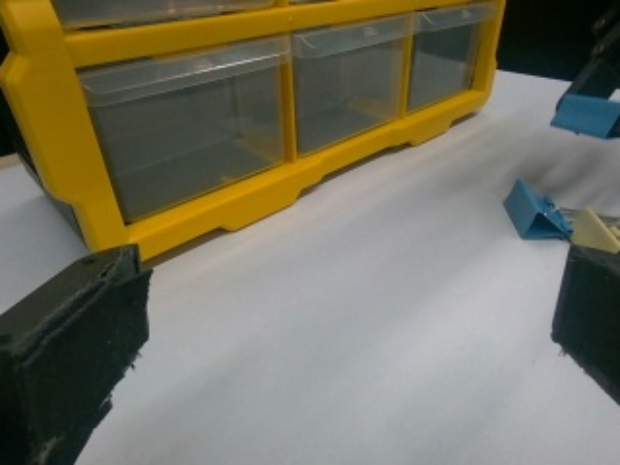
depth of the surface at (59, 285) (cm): 7.1
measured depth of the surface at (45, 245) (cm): 26.1
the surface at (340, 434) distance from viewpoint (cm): 15.6
